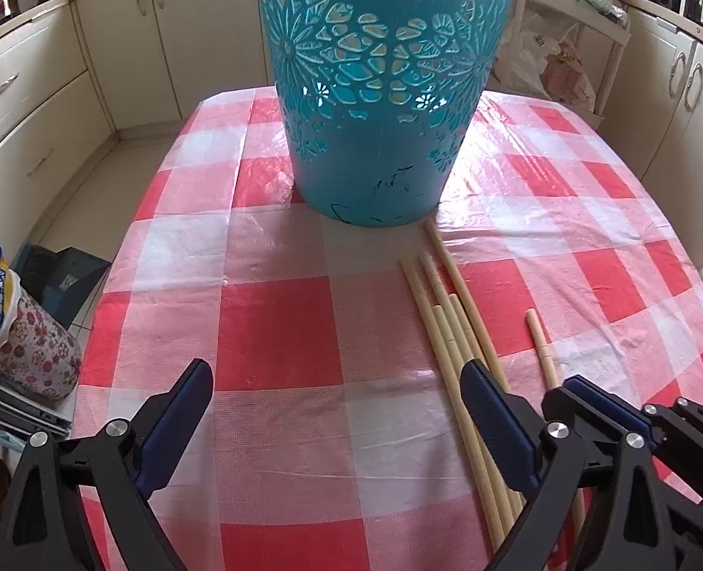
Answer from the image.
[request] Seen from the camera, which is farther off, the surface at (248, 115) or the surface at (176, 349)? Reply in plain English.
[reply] The surface at (248, 115) is deeper.
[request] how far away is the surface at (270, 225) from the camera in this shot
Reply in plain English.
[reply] Around 7.0 inches.
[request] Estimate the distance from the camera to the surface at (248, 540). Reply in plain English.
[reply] It's 3.4 inches away.
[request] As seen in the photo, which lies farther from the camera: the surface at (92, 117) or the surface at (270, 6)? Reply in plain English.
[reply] The surface at (92, 117) is the more distant one.
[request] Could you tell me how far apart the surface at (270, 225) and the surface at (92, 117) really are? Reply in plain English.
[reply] ~52.0 inches
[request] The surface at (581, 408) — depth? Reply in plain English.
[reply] That's 3.9 inches.
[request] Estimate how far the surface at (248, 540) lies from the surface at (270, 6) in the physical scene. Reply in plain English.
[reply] Best guess: 8.4 inches.
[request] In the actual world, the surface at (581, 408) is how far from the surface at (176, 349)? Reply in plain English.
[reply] My estimate is 7.1 inches.
